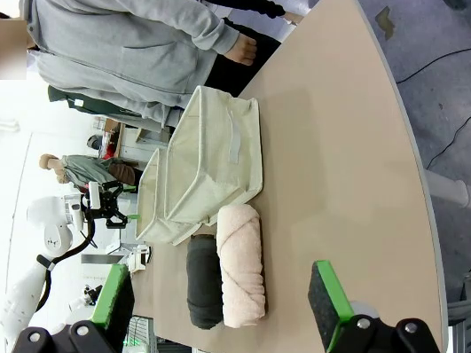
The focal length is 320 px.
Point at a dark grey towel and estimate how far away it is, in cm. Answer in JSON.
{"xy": [202, 283], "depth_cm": 64.9}
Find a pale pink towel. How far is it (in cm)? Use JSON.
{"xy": [242, 265], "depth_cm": 52.6}
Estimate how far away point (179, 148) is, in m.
0.805
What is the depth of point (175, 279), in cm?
102.5
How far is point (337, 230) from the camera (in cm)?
41.3
